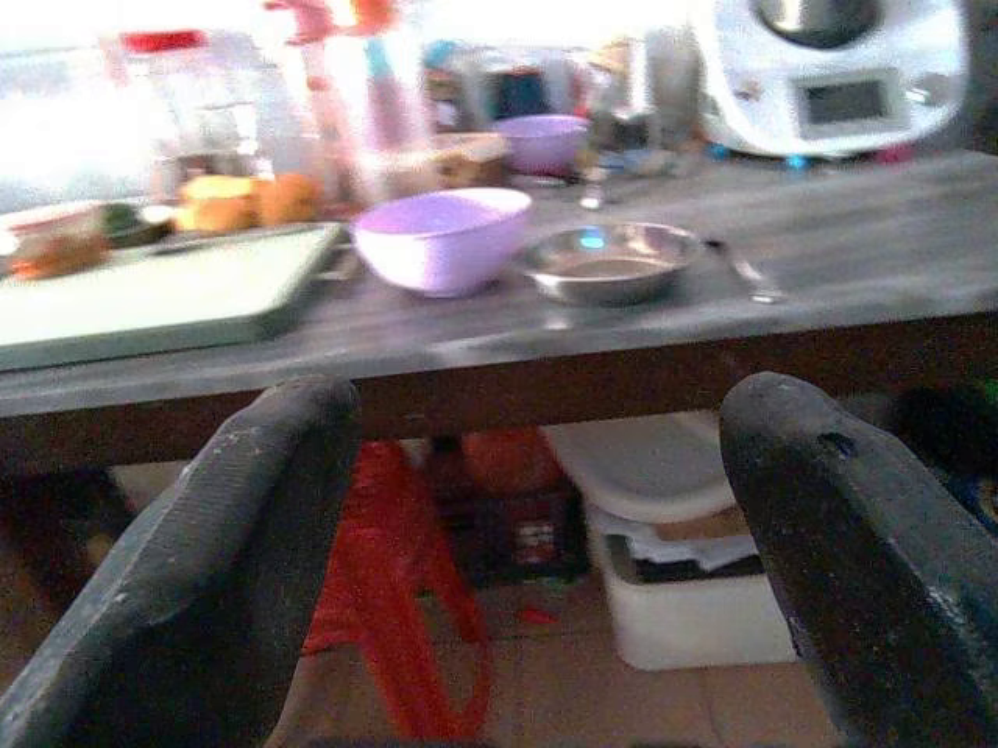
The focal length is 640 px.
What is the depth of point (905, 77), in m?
0.72
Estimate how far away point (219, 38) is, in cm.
90.4
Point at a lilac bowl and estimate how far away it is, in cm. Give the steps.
Pixel: (445, 242)
Endpoints: (359, 252), (522, 236)
Apparent span = √((522 - 359)² + (252 - 236)²) = 164 px
Actual span ≈ 12.4 cm
Distance from the camera = focal length · actual span / apparent span = 640 · 12.4 / 164 = 48.4 cm
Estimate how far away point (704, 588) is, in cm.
86.2
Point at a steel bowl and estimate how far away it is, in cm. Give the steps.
Pixel: (618, 264)
Endpoints: (518, 264), (690, 264)
Apparent span = 690 - 518 = 172 px
Actual span ≈ 13.0 cm
Distance from the camera = focal length · actual span / apparent span = 640 · 13.0 / 172 = 48.4 cm
